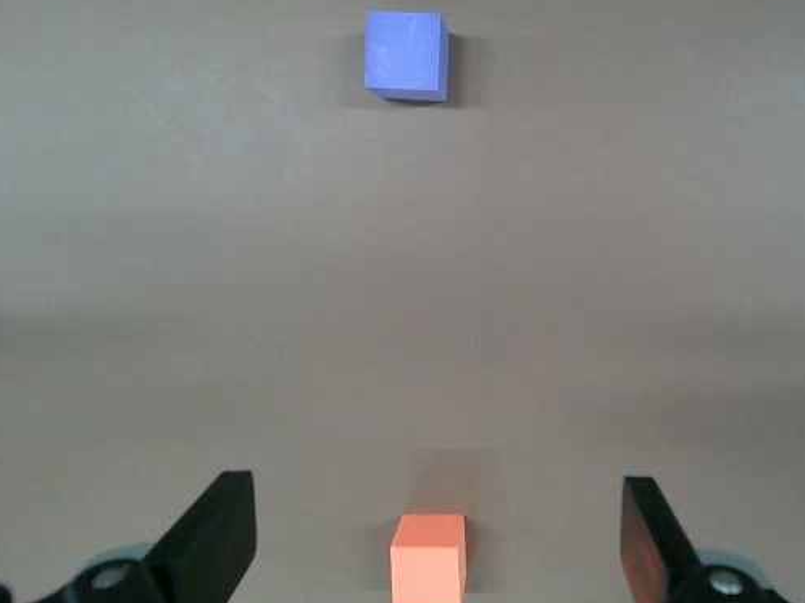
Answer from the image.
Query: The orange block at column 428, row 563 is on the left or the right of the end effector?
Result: left
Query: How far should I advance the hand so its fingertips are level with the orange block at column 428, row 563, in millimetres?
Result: 357
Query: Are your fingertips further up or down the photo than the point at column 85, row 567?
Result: up
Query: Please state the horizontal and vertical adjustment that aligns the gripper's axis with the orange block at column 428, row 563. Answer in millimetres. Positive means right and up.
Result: -36, -250
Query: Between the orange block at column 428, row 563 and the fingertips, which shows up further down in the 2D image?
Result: the orange block at column 428, row 563
